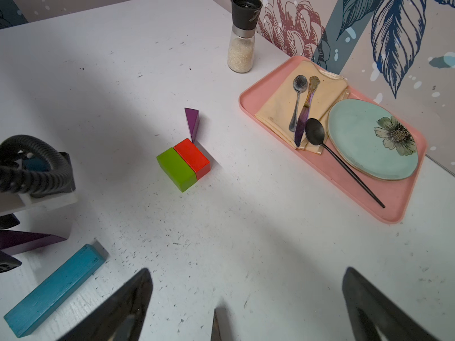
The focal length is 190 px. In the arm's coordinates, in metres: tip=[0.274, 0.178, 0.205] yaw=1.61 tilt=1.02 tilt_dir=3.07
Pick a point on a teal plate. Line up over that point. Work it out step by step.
Teal plate: at (373, 141)
Going straight down, the gripper lands at: (223, 287)
Offset right in the image ≈ 0.304 m
Offset up in the image ≈ 0.260 m
Image right, in the arm's axes = (cos(yaw), sin(yaw)) = (cos(1.61), sin(1.61)) = (-0.039, 0.999)
Image up, in the arm's axes = (-sin(yaw), cos(yaw)) = (-0.999, -0.039)
Move = offset right × image right + offset up × image up = 0.304 × (-0.039, 0.999) + 0.260 × (-0.999, -0.039) = (-0.272, 0.294) m
Goal = tip + move = (0.274, 0.178) + (-0.272, 0.294) = (0.002, 0.472) m
Distance to move = √((-0.272)² + 0.294²) = 0.401 m
Lined up already (within 0.02 m)? 0.401 ≥ 0.02, so no
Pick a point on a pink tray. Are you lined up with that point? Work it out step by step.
Pink tray: at (392, 192)
Going straight down, the gripper lands at: (223, 287)
Offset right in the image ≈ 0.313 m
Offset up in the image ≈ 0.152 m
Image right, in the arm's axes = (cos(yaw), sin(yaw)) = (cos(1.61), sin(1.61)) = (-0.039, 0.999)
Image up, in the arm's axes = (-sin(yaw), cos(yaw)) = (-0.999, -0.039)
Move = offset right × image right + offset up × image up = 0.313 × (-0.039, 0.999) + 0.152 × (-0.999, -0.039) = (-0.164, 0.307) m
Goal = tip + move = (0.274, 0.178) + (-0.164, 0.307) = (0.110, 0.485) m
Distance to move = √((-0.164)² + 0.307²) = 0.348 m
Lined up (within 0.02 m)? 0.348 ≥ 0.02, so no
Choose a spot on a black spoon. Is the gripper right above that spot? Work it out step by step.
Black spoon: at (314, 130)
Going straight down, the gripper lands at: (223, 287)
Offset right in the image ≈ 0.166 m
Offset up in the image ≈ 0.262 m
Image right, in the arm's axes = (cos(yaw), sin(yaw)) = (cos(1.61), sin(1.61)) = (-0.039, 0.999)
Image up, in the arm's axes = (-sin(yaw), cos(yaw)) = (-0.999, -0.039)
Move = offset right × image right + offset up × image up = 0.166 × (-0.039, 0.999) + 0.262 × (-0.999, -0.039) = (-0.268, 0.156) m
Goal = tip + move = (0.274, 0.178) + (-0.268, 0.156) = (0.006, 0.334) m
Distance to move = √((-0.268)² + 0.156²) = 0.310 m
Lined up (within 0.02 m)? 0.310 ≥ 0.02, so no
